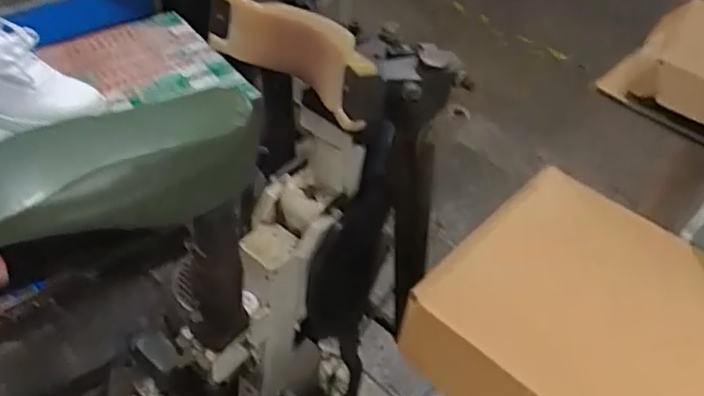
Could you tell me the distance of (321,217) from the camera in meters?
0.759

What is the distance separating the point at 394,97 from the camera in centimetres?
55.6

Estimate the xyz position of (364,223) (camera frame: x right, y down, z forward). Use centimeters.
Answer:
(1.5, 3.2, 78.2)

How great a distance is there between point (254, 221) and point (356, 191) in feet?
0.454

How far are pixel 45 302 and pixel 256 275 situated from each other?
934mm

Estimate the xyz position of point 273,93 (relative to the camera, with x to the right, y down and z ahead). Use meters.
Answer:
(-0.125, -0.168, 0.959)

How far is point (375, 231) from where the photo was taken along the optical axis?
791 millimetres

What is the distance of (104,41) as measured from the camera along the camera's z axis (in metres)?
1.107

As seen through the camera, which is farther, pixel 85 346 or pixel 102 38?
pixel 85 346

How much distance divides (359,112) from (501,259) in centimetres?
19.3

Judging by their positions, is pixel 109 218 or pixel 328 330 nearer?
pixel 109 218

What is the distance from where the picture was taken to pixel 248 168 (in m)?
0.510

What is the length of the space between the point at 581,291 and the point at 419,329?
17.3cm

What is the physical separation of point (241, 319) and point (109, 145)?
0.325m

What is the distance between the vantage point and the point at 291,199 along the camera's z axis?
777 millimetres

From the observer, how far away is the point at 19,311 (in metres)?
1.411

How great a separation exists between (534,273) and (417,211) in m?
0.177

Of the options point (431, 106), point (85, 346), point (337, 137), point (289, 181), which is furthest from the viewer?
point (85, 346)

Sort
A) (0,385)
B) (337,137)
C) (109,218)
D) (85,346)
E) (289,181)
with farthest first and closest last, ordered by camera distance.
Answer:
(85,346) > (0,385) > (289,181) > (337,137) > (109,218)

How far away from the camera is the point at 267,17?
1.910ft

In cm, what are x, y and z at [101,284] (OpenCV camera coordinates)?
(-64.6, 22.3, 154.6)

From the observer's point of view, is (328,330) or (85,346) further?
(85,346)

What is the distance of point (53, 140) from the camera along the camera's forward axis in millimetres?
500
